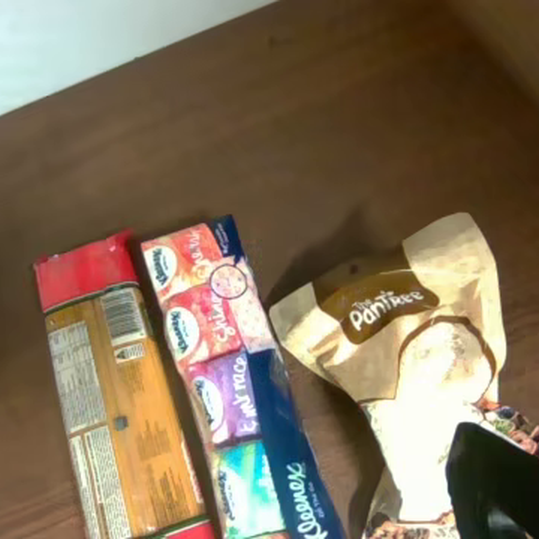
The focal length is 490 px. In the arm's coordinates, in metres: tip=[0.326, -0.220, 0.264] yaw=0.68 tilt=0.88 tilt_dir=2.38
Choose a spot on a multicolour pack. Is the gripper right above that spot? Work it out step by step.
Multicolour pack: at (268, 485)
Spot straight below the gripper: (265, 479)
Gap right in the picture ≈ 0.002 m
Gap up in the picture ≈ -0.003 m
Picture right, in the arm's axes = (cos(yaw), sin(yaw)) = (cos(0.68), sin(0.68)) = (0.778, 0.629)
Picture up, in the arm's axes = (-sin(yaw), cos(yaw)) = (-0.629, 0.778)
Move = gap right · picture right + gap up · picture up = 0.002 · (0.778, 0.629) + (-0.003) · (-0.629, 0.778) = (0.003, -0.001) m
Target = tip + move = (0.326, -0.220) + (0.003, -0.001) = (0.329, -0.221) m
Distance to move = √(0.003² + (-0.001)²) = 0.003 m
Lined up (within 0.02 m)? 0.003 < 0.02, so yes
